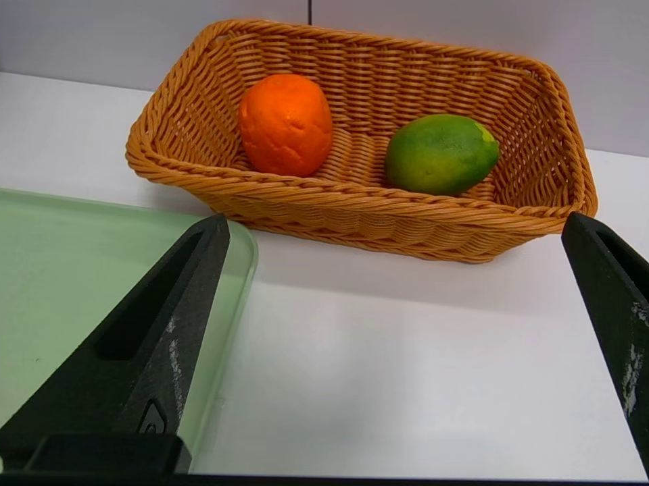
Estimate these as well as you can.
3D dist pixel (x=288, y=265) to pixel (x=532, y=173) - 7.9 in
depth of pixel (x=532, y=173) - 13.0 in
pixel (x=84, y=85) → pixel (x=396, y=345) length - 16.8 in
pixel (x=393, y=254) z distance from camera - 13.8 in
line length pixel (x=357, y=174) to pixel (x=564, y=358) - 8.6 in
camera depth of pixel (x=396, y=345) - 11.7 in
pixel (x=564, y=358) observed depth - 11.6 in
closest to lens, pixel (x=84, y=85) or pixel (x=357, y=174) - Pixel (x=357, y=174)
